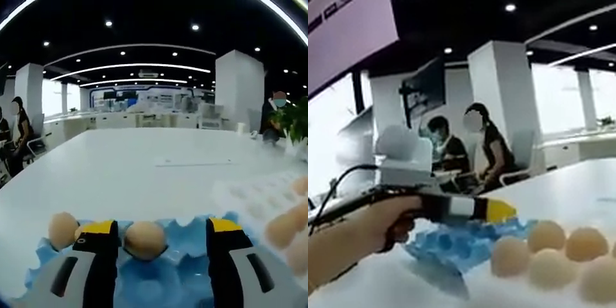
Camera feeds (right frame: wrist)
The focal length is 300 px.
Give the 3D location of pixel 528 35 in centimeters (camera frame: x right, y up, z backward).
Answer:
(98.4, 211.8, -491.1)

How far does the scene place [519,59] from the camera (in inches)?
195.29

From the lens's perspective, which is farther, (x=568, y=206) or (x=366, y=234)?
(x=568, y=206)

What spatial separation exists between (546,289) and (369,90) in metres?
5.248

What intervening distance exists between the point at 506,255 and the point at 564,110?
6.063 metres

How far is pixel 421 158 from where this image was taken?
37.9 centimetres

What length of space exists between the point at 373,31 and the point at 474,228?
721mm

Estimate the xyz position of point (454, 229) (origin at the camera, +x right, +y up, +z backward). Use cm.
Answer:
(-1.2, -11.1, -43.5)

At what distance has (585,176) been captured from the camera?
2.871ft

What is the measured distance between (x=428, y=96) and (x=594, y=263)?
2003 mm

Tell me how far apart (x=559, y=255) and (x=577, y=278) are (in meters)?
0.029

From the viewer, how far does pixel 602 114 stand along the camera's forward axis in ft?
18.458

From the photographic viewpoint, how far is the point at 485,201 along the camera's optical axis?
372mm

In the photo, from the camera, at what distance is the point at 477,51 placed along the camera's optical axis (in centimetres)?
498.7

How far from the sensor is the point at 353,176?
38.39 inches

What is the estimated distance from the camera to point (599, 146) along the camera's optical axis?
3.368 meters

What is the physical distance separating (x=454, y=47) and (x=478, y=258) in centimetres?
508.1

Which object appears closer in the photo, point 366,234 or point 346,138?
point 366,234

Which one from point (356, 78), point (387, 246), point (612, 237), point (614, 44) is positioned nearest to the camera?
point (612, 237)

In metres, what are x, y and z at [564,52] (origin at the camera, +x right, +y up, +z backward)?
(1.958, 2.214, -5.794)

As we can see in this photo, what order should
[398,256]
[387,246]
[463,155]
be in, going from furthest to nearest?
[463,155] → [398,256] → [387,246]

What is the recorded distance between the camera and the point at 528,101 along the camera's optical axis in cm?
497.5
